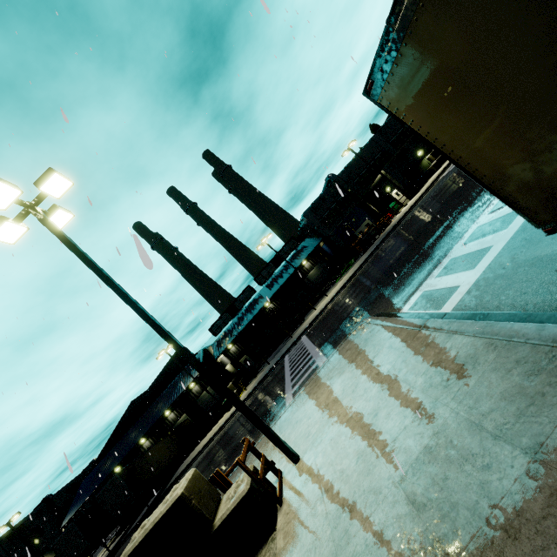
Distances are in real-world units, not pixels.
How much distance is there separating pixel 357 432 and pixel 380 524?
2.03 m

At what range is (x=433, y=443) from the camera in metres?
3.72

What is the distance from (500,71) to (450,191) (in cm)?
1842

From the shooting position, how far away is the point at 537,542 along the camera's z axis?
2.17 meters

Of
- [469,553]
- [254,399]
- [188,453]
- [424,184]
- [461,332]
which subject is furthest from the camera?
[188,453]

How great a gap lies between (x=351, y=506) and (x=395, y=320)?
5.15m

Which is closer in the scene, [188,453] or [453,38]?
[453,38]

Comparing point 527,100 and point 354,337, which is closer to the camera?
point 527,100

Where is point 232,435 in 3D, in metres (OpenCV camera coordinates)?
(-3.07, 10.56, 18.72)

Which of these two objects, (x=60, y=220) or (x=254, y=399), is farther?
(x=254, y=399)

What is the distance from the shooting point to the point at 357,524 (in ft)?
12.5

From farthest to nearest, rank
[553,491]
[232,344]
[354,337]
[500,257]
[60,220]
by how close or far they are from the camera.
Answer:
[232,344] > [354,337] > [60,220] > [500,257] > [553,491]

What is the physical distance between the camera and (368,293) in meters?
15.7

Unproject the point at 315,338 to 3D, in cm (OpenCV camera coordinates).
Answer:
(258, 422, 1945)

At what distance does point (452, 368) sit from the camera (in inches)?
178

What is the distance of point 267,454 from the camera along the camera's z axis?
9.02 metres

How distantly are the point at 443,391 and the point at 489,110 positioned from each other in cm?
377

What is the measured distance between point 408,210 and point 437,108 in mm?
27899

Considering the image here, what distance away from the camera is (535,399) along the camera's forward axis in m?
3.01

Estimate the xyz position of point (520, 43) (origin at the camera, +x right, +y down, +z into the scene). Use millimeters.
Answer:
(1858, -1804, 2143)

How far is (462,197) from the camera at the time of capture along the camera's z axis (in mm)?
13766

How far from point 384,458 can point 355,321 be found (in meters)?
9.44

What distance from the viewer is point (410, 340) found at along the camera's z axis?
21.3 ft
